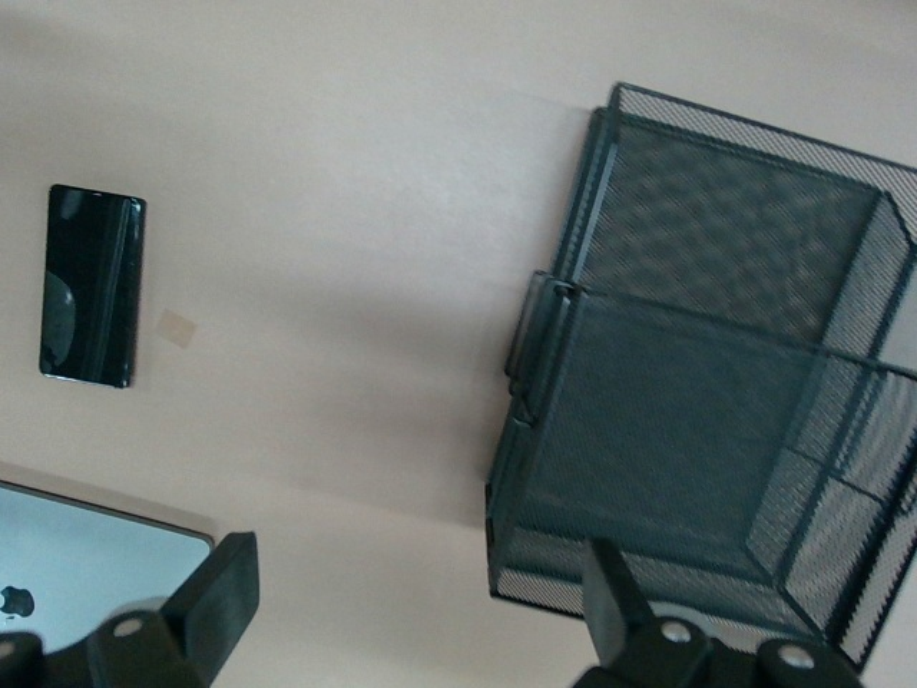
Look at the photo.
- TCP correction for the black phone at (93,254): left by 11.2 inches; up by 4.0 inches
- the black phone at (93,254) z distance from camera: 17.5 inches
